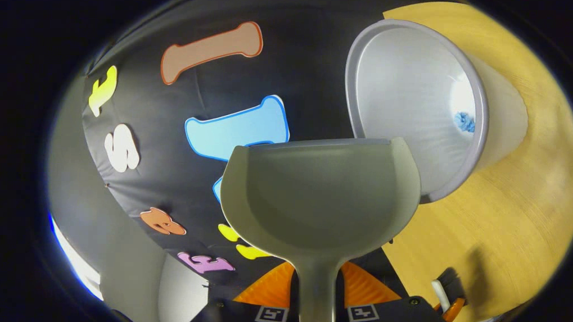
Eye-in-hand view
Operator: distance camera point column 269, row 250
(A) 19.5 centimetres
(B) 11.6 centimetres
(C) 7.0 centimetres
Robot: (B)
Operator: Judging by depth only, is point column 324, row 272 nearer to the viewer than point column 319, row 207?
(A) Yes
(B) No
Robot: (A)
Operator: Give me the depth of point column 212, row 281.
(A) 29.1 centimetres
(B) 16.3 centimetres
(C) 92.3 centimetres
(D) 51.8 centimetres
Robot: (C)
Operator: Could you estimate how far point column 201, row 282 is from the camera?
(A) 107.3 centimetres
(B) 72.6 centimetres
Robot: (A)
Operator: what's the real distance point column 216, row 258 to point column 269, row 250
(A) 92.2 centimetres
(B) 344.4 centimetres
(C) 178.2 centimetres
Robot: (A)
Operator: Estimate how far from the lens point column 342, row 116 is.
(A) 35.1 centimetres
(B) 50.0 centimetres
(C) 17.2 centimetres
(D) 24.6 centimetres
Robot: (B)
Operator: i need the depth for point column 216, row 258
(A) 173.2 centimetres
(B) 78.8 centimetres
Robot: (B)
